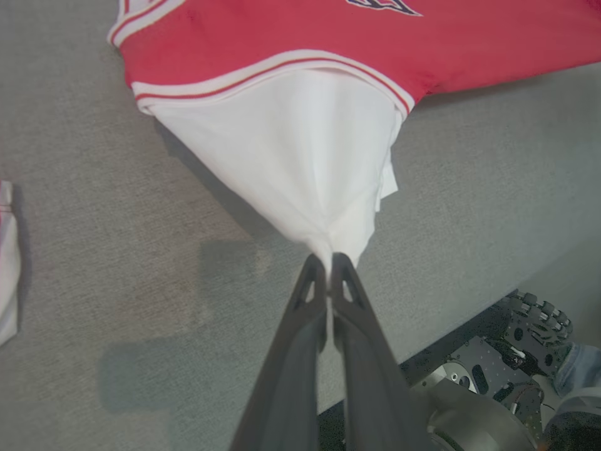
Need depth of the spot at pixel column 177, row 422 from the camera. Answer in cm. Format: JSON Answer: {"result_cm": 19.8}
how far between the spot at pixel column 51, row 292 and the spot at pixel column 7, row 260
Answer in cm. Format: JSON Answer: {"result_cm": 2.8}
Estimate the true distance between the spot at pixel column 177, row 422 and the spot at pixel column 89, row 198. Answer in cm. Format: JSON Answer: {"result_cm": 15.0}
